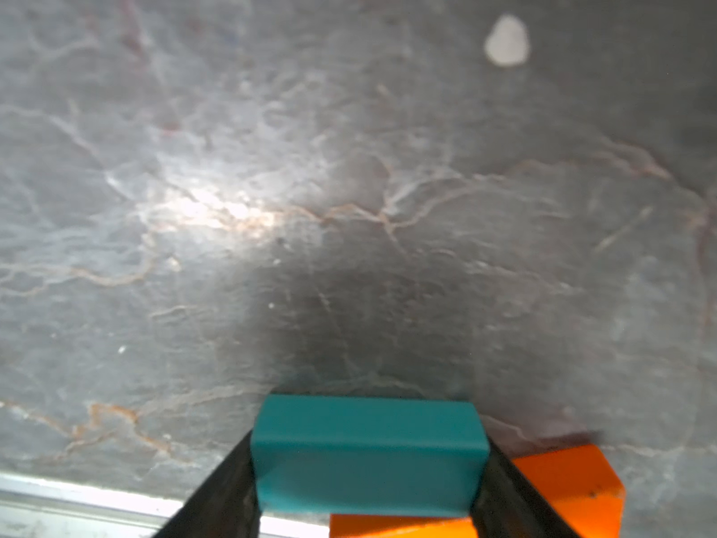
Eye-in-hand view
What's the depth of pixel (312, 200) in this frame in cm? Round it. About 7 centimeters
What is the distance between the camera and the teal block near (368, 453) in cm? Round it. About 8 centimeters
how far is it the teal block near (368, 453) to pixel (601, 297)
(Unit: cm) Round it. About 7 centimeters
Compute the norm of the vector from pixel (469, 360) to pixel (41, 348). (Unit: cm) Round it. About 12 centimeters
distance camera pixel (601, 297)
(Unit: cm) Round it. About 7 centimeters
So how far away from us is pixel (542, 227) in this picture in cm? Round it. About 7 centimeters
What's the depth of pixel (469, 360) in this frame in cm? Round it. About 8 centimeters
